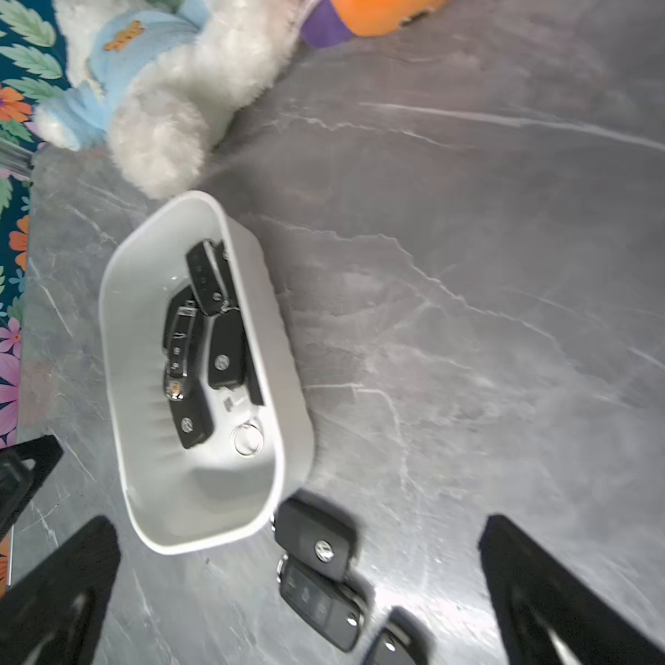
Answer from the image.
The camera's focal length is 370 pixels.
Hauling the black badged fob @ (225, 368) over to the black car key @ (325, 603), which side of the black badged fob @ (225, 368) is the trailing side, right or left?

Left.

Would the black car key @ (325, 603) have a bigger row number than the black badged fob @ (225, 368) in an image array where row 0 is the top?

Yes.

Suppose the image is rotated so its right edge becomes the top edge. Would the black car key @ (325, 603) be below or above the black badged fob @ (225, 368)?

Above.

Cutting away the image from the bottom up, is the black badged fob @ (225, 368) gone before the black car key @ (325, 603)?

No.

